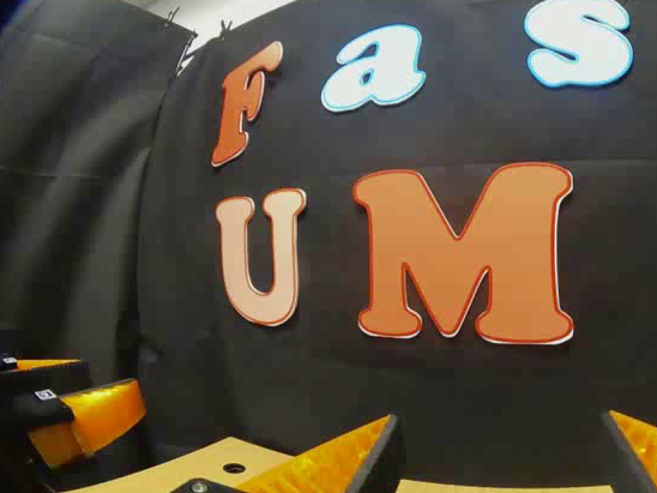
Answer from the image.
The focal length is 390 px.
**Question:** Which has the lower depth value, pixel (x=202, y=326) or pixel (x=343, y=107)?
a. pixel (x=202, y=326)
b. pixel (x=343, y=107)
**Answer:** b

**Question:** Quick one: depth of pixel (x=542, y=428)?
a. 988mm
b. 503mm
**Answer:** b

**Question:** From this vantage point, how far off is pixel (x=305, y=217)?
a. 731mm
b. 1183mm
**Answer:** a

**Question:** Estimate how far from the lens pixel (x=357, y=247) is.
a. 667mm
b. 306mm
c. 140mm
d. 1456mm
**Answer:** a

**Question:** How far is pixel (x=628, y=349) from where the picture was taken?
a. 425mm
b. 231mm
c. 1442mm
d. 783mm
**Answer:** a

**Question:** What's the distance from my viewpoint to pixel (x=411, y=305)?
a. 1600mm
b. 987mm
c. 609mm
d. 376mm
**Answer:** c

